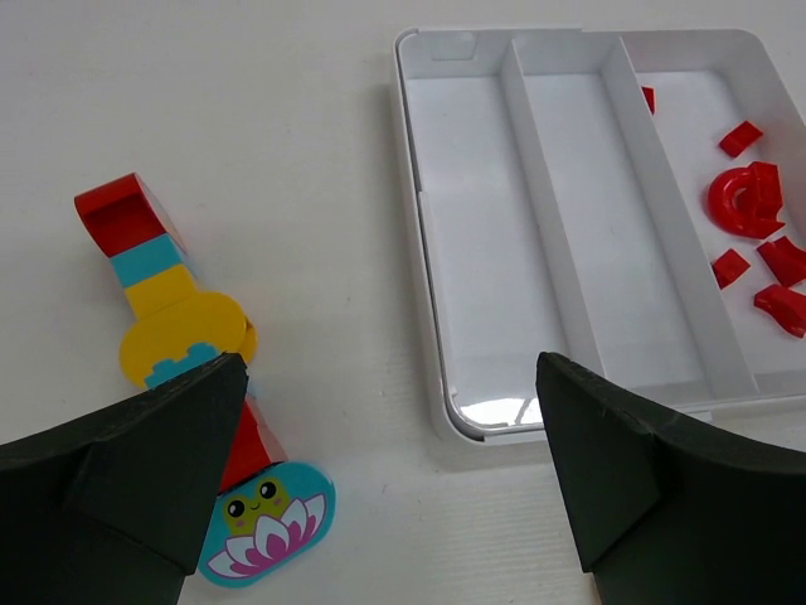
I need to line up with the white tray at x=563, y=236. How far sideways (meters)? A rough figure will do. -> 0.10 m right.
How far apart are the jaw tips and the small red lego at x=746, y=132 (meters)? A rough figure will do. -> 0.35 m.
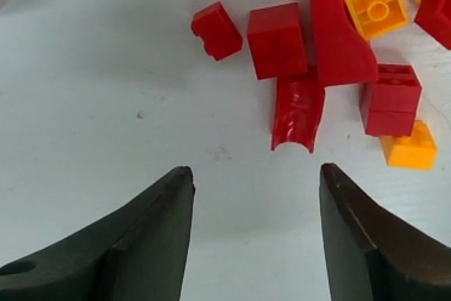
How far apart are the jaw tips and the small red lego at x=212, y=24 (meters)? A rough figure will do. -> 0.05 m.
